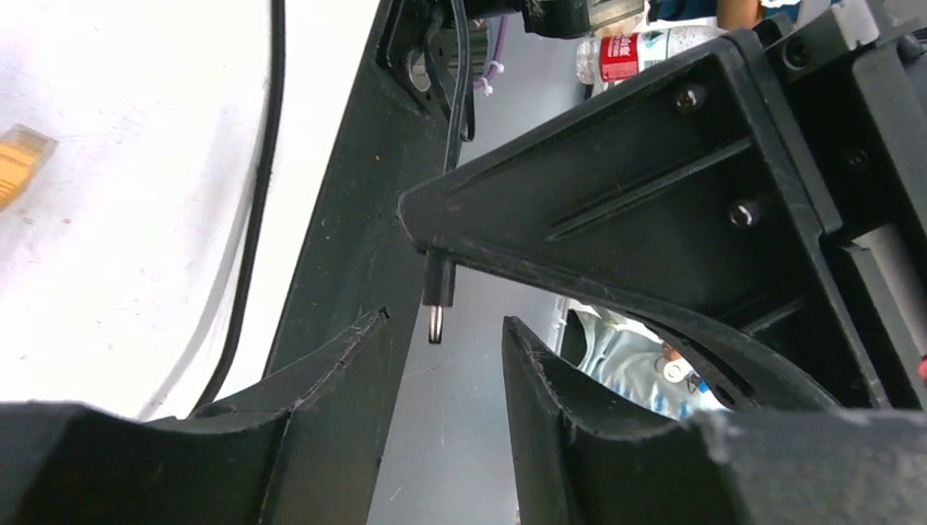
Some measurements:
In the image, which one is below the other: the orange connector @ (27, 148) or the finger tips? the finger tips
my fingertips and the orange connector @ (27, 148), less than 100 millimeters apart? no
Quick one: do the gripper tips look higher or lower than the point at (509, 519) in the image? higher
